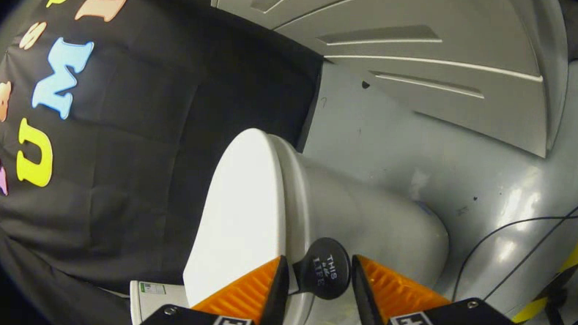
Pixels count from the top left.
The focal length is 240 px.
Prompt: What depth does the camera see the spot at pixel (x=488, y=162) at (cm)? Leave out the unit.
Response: 36.8

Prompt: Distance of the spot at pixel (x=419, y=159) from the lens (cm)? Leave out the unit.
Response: 52.5

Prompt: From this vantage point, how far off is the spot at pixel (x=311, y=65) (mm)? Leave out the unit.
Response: 1126

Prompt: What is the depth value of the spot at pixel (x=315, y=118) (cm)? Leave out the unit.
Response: 106.4

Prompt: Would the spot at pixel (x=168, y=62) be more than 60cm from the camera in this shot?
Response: Yes.

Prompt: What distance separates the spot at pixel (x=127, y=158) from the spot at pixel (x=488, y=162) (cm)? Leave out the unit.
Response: 117.4

